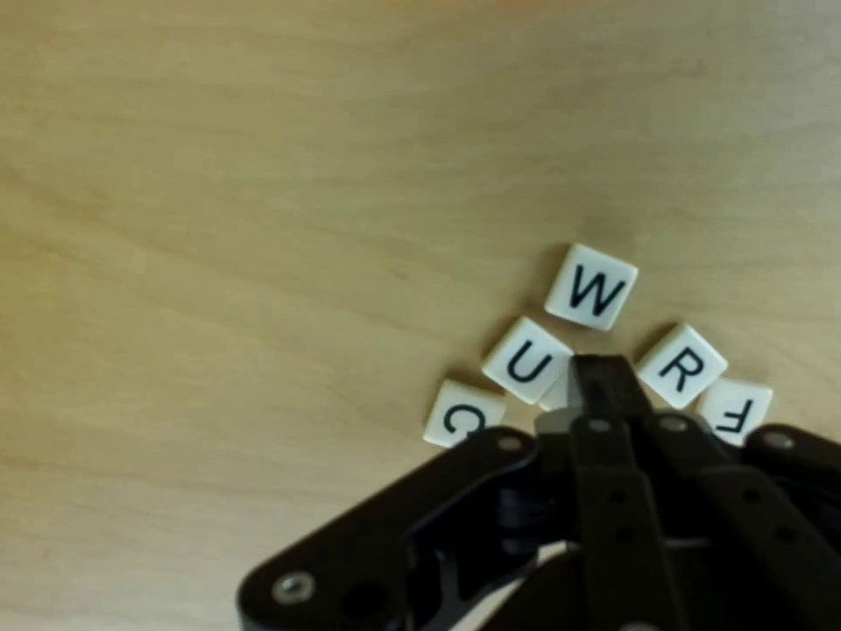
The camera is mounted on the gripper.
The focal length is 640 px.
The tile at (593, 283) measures 0.019 metres across.
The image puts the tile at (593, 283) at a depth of 0.162 metres.
